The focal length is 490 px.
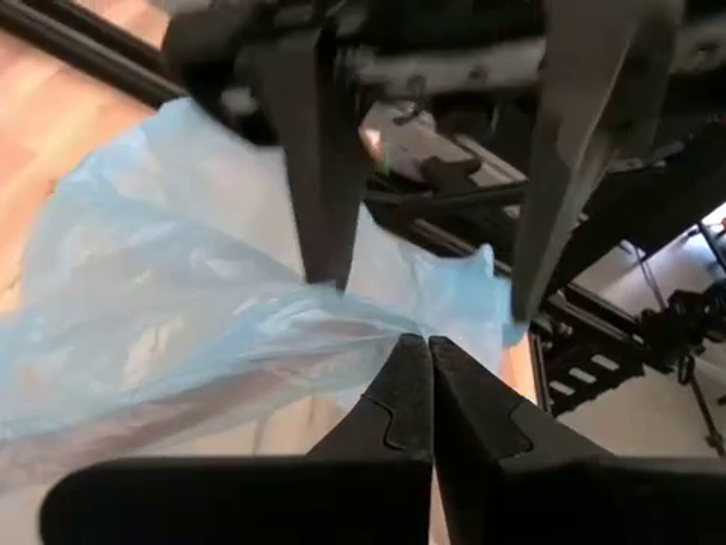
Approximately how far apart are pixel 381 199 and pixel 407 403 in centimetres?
50.5

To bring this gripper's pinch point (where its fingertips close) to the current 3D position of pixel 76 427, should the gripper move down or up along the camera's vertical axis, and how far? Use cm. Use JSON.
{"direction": "down", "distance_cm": 7.6}

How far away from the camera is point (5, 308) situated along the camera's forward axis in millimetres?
332

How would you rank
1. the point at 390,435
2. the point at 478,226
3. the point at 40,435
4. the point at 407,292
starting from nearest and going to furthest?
the point at 390,435, the point at 40,435, the point at 407,292, the point at 478,226

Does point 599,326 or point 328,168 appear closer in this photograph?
point 328,168

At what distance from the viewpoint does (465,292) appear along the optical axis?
0.535m

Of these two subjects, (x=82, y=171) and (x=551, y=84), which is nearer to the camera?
(x=551, y=84)

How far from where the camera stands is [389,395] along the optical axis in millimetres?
75

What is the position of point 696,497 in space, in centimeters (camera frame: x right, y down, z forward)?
(2.4, 1.6, 3.4)

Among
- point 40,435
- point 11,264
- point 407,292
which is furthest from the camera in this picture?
point 407,292

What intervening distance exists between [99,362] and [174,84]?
31.5 centimetres

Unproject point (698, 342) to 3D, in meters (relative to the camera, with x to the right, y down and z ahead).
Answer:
(0.468, 0.098, 0.655)

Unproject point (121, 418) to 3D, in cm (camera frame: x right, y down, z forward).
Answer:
(-15.6, 9.4, 32.2)

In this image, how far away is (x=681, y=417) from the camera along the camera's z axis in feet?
6.710

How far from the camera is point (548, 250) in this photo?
12.5 cm

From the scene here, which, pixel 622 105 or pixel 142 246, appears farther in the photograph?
pixel 142 246

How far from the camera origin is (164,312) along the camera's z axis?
37.3cm

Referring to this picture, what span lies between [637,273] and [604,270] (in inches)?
13.19

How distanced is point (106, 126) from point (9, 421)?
0.285 metres

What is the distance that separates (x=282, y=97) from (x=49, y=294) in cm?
28.5

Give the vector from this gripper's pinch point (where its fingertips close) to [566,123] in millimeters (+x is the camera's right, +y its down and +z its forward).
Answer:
(37, -59, 15)

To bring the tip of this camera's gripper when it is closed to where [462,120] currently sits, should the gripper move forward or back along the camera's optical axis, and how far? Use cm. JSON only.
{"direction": "forward", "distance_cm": 6.1}

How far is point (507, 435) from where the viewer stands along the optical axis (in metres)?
0.063

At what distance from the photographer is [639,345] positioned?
685mm

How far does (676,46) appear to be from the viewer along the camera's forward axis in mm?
128

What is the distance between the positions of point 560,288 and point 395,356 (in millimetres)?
574

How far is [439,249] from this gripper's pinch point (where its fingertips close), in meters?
0.497
